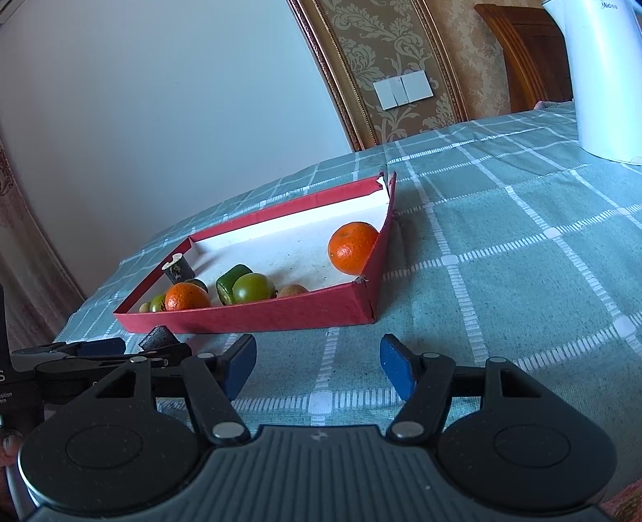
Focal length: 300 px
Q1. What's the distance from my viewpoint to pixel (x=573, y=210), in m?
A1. Its depth is about 0.197 m.

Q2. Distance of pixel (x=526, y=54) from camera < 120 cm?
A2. yes

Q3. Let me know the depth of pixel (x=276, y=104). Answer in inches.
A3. It's about 32.7 in away.

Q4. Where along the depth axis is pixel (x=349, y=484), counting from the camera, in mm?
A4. 41 mm, roughly.

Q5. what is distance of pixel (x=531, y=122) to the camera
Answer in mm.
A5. The depth is 443 mm.

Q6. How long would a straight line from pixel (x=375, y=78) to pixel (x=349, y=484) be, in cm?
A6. roughly 92.8 cm

